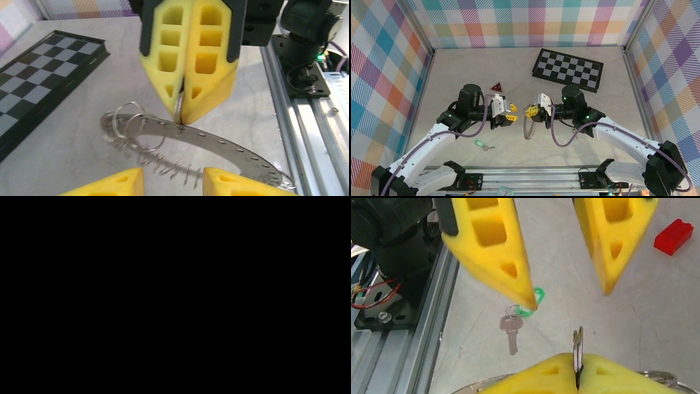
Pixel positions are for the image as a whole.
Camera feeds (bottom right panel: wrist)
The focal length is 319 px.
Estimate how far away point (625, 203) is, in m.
0.119
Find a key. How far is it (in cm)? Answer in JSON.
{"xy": [510, 332], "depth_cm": 36.9}
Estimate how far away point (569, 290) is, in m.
0.418
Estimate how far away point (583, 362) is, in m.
0.083
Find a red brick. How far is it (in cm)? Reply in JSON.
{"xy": [673, 237], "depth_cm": 47.4}
